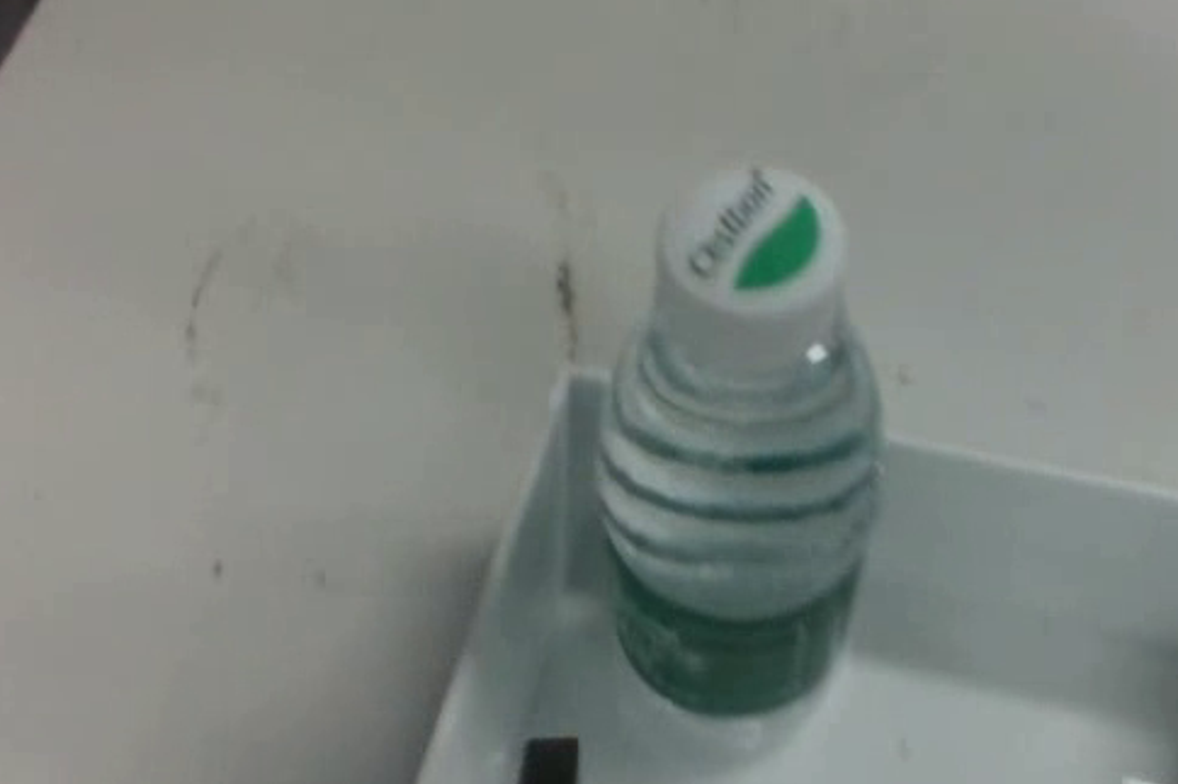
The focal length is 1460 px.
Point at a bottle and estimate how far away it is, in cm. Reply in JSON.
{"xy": [744, 416], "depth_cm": 26.7}
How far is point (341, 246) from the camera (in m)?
0.48
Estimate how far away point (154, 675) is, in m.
0.41
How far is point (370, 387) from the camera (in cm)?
45.2
